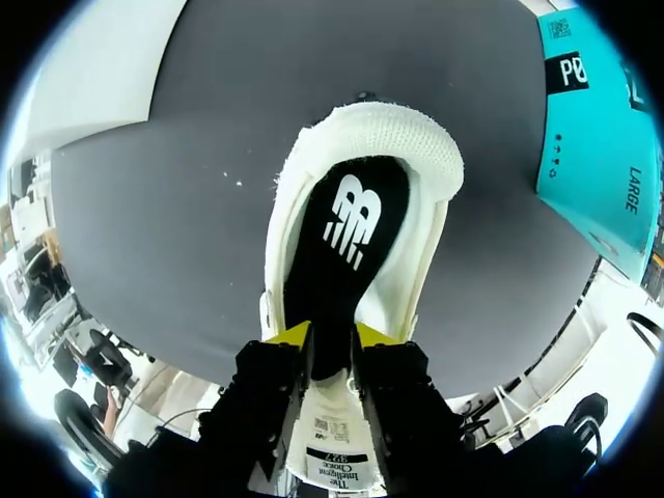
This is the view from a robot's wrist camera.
The camera sees the black insole @ (338, 249) at a depth of 14.2 centimetres.
The direct distance between the black insole @ (338, 249) and point (195, 119) works out to 16.1 centimetres.
From the lens, point (442, 181) is about 6.8 centimetres away.
Taking depth into account, point (269, 217) and point (282, 143) are 6.0 centimetres apart.
From the camera's viewpoint, the closer of point (169, 257) and point (282, 143) is point (282, 143).
Along the camera's viewing axis, point (195, 119) is 13.6 centimetres out.
